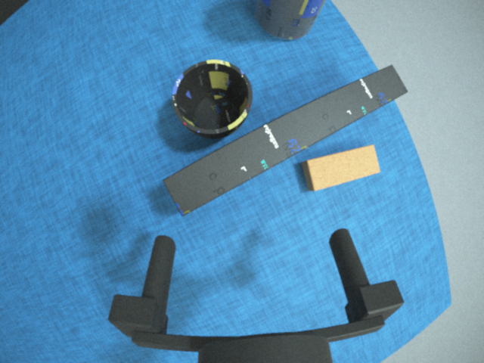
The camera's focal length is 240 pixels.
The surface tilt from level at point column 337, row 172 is 0 degrees.
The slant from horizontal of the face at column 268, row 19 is 90 degrees.
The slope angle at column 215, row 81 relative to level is 79 degrees.
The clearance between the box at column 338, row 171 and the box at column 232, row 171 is 1.0 centimeters.
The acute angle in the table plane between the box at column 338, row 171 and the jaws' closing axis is 12 degrees.
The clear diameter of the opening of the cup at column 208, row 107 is 5.5 centimeters.
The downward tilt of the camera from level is 87 degrees.
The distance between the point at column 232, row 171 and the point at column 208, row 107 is 9.7 centimeters.
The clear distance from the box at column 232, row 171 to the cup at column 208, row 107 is 1.1 centimeters.
